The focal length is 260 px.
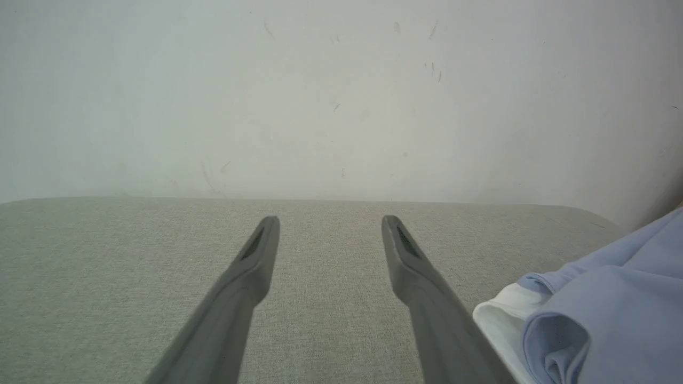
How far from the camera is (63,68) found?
0.391 meters

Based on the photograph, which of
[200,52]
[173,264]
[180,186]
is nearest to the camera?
[173,264]

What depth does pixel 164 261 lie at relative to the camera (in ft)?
0.858

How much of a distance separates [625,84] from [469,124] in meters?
0.376

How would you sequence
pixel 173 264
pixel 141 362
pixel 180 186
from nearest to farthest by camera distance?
1. pixel 141 362
2. pixel 173 264
3. pixel 180 186

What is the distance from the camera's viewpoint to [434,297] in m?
0.068

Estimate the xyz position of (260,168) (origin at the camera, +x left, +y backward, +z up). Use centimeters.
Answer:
(15.9, -52.9, 3.4)

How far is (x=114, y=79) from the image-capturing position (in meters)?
0.412

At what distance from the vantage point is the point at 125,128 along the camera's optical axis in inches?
17.93

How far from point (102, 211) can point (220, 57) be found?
281 mm

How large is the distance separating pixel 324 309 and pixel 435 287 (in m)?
0.181

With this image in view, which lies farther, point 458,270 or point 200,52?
point 200,52

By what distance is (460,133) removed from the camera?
0.549m

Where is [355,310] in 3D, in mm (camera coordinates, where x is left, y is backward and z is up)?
(-14, -229, -109)

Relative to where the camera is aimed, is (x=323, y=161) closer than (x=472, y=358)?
No

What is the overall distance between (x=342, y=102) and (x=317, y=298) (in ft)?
1.166

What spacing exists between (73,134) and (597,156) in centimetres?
114.0

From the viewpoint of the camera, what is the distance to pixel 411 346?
0.204 meters

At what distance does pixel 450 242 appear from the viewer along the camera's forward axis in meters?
0.337

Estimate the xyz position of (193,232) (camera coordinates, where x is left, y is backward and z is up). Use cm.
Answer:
(17.3, -31.1, -5.6)

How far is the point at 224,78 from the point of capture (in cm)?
43.5

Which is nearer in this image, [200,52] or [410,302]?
[410,302]

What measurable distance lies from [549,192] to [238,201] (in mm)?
758
